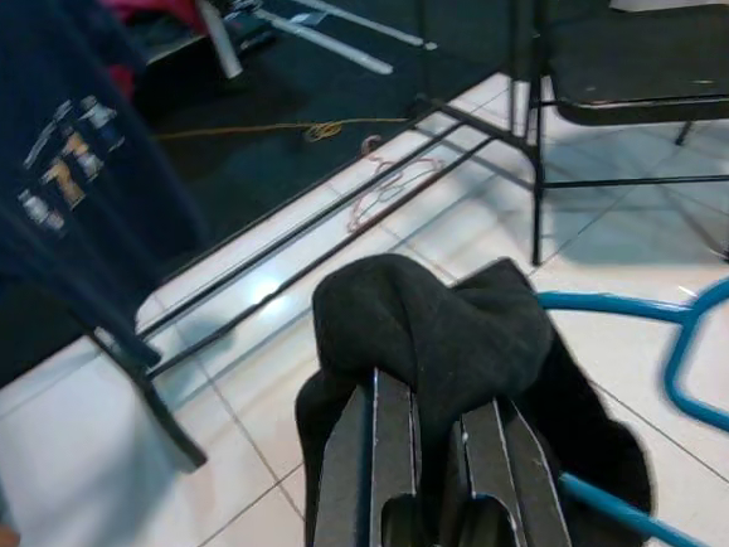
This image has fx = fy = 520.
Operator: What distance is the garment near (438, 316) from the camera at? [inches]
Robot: 4 inches
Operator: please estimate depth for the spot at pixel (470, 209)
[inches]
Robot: 48 inches
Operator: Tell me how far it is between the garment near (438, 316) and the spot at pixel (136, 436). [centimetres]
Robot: 105 centimetres
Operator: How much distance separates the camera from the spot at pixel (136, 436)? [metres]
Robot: 0.99 metres
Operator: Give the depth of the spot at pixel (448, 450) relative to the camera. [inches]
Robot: 3 inches
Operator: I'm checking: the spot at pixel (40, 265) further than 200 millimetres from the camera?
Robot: Yes
